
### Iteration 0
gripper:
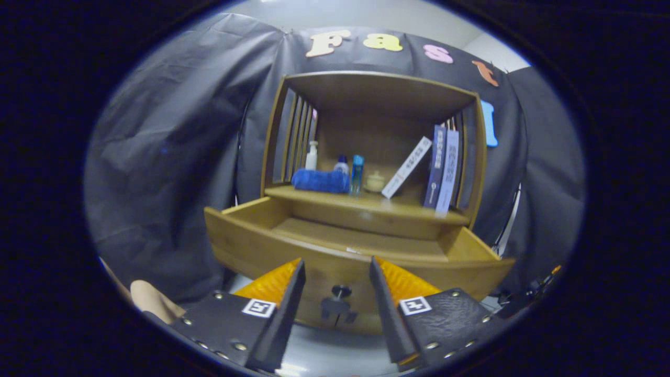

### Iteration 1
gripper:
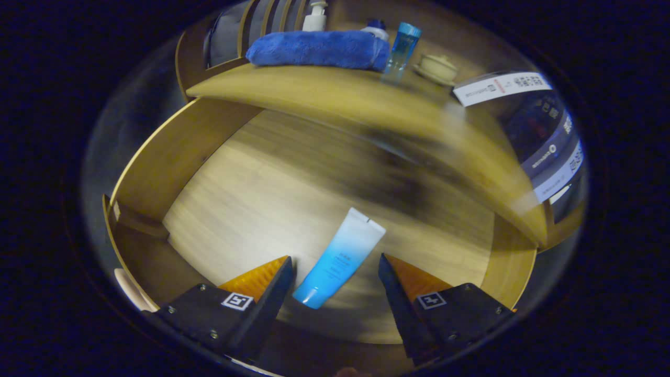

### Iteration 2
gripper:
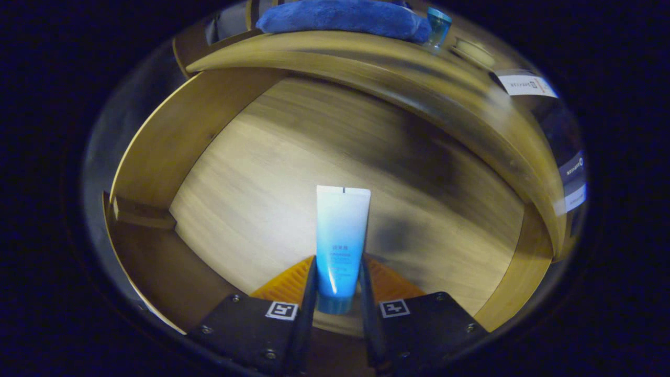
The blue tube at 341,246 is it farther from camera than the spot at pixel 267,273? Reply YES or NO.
NO
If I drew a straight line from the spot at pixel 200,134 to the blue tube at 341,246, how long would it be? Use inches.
8.4 inches
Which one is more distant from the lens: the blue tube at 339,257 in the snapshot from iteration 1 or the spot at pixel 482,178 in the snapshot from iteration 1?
the blue tube at 339,257 in the snapshot from iteration 1
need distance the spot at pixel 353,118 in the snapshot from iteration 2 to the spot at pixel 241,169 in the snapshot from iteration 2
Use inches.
5.7 inches
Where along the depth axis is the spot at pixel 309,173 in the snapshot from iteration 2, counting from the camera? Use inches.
6.5 inches
